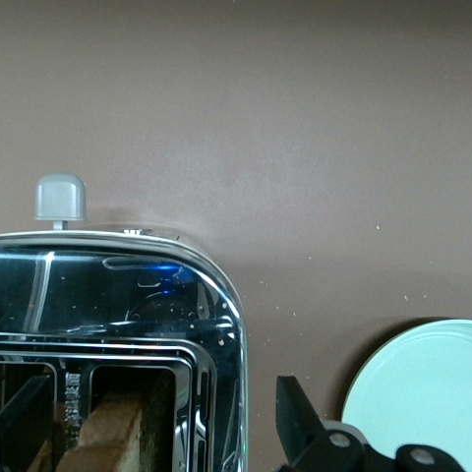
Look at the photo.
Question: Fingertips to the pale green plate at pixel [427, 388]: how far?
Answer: 30.5cm

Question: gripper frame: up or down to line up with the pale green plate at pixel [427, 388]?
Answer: down

